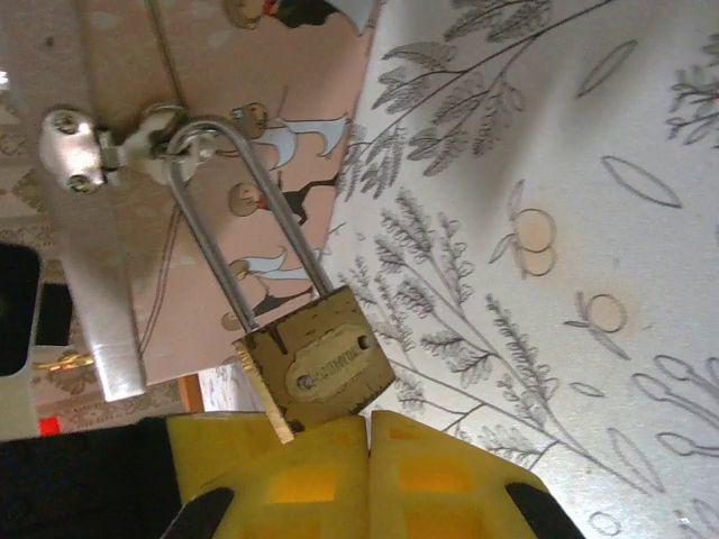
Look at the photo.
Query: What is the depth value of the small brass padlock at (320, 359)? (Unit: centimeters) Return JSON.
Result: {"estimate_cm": 9.6}
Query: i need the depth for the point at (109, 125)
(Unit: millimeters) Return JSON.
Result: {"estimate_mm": 103}
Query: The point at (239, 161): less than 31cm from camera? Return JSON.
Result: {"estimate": true}
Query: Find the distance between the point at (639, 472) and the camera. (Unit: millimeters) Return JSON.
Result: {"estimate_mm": 75}
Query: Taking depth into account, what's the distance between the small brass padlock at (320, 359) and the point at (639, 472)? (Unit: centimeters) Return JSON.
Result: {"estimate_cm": 6.3}
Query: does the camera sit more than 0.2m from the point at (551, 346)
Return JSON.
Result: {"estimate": false}
